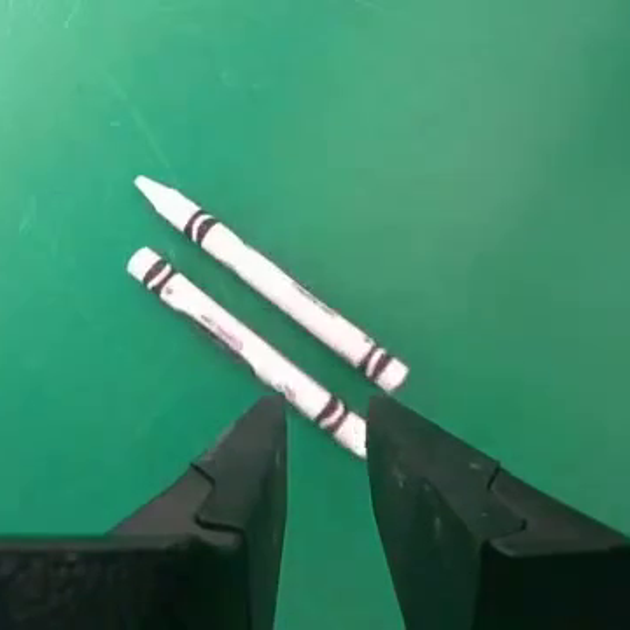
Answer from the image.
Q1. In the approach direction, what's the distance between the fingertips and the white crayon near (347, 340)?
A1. approx. 4.7 centimeters

